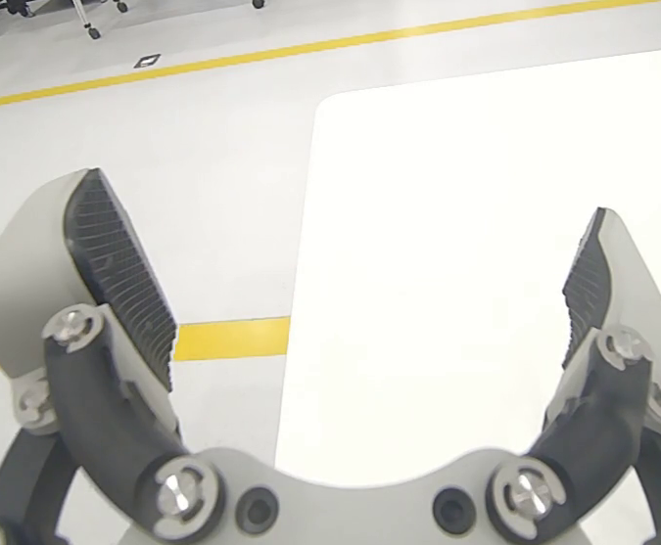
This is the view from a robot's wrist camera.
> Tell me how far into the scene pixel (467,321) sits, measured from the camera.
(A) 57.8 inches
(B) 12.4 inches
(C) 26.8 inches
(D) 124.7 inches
B
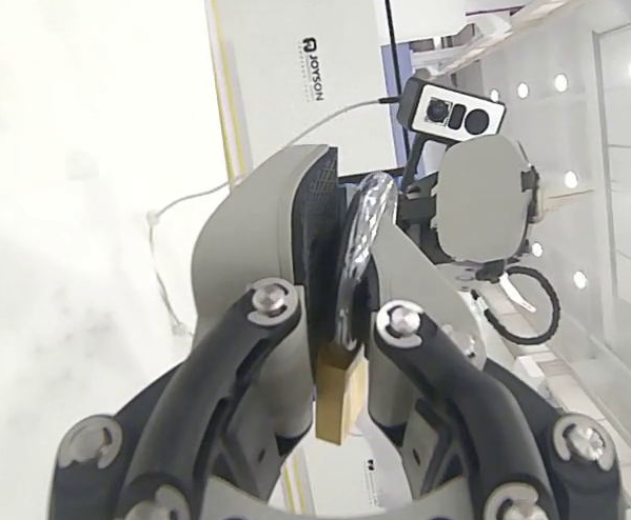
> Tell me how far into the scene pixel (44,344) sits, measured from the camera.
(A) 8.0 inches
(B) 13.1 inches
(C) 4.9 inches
B
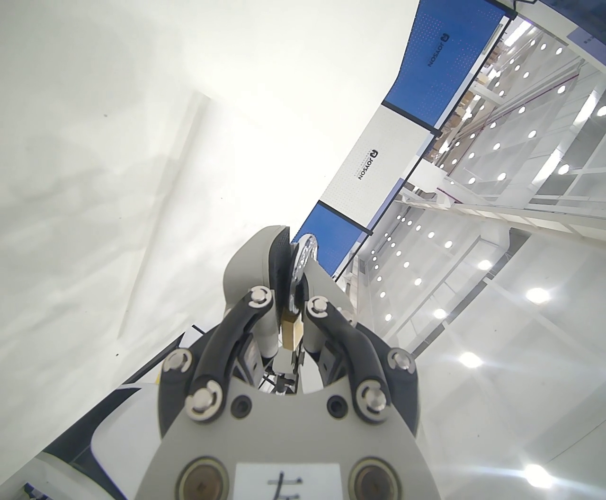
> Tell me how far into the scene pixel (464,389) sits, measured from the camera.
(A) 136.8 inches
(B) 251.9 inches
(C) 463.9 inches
B
